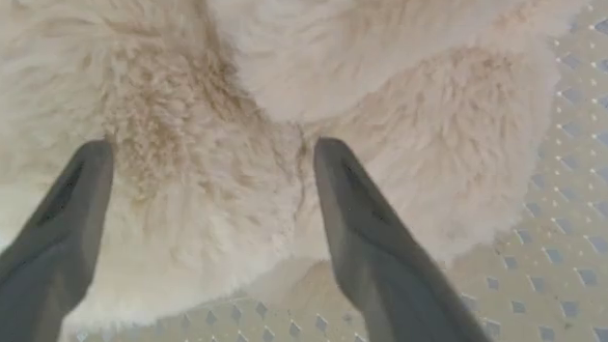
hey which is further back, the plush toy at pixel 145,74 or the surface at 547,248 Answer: I think the surface at 547,248.
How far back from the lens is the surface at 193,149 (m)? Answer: It's roughly 0.133 metres from the lens.
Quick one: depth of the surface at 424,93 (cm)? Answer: It's roughly 14.8 centimetres from the lens.
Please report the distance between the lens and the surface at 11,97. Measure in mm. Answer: It's 123 millimetres away.
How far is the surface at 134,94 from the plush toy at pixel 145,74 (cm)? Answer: Around 0.6 centimetres.
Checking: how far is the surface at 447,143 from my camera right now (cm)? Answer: I'd say 15.6 centimetres.
